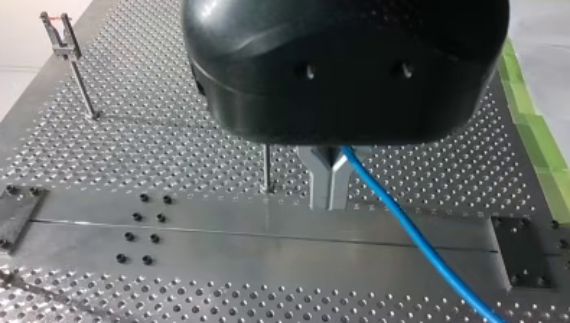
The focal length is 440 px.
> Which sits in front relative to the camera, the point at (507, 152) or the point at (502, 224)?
The point at (502, 224)
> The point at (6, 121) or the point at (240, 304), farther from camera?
The point at (6, 121)
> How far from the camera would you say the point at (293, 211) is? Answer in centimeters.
56.6 centimetres
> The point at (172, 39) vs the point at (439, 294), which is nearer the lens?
The point at (439, 294)
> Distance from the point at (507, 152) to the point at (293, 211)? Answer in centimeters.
33.8 centimetres
